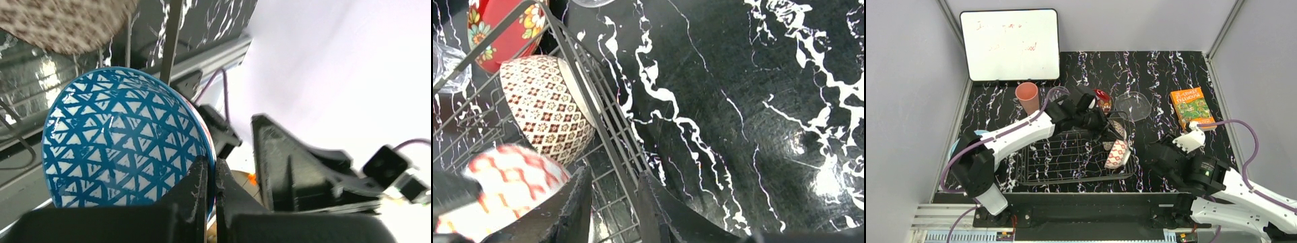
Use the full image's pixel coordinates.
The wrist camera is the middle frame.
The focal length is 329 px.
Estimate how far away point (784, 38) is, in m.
0.283
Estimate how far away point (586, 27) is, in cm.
39.2
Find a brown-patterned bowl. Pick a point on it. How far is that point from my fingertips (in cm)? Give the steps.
Where the fingertips would meet: at (612, 178), depth ≈ 14.9 cm
Brown-patterned bowl: at (546, 111), depth ≈ 26.3 cm
Forward = object depth - fingertip depth = 26.3 - 14.9 = 11.4 cm
Right of the fingertips ≈ -5.4 cm
Down from the fingertips ≈ -3.9 cm
Distance = sqrt(forward^2 + right^2 + down^2) = sqrt(11.4^2 + (-5.4)^2 + (-3.9)^2) = 13.2 cm
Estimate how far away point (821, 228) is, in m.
0.267
